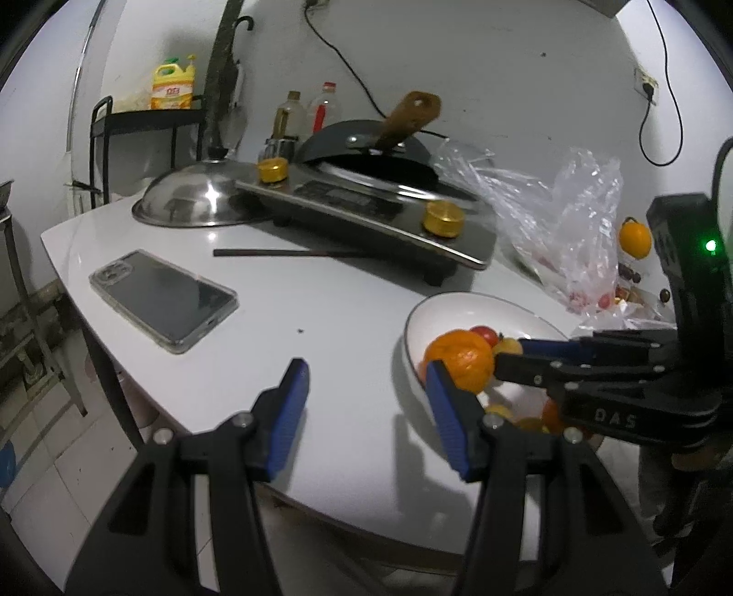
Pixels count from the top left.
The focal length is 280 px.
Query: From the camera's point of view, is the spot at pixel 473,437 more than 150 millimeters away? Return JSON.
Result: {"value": false}
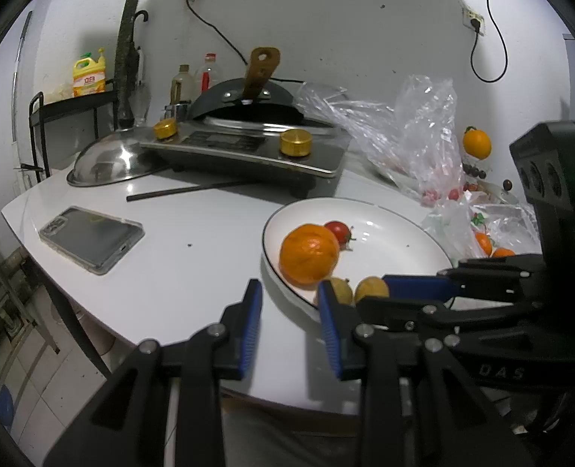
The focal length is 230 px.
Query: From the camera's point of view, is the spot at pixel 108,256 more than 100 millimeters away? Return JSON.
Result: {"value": true}
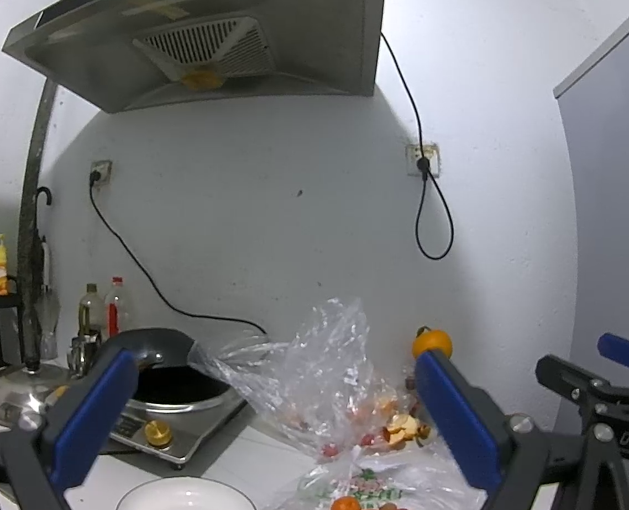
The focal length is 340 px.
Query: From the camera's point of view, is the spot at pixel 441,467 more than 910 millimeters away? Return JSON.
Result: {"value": false}
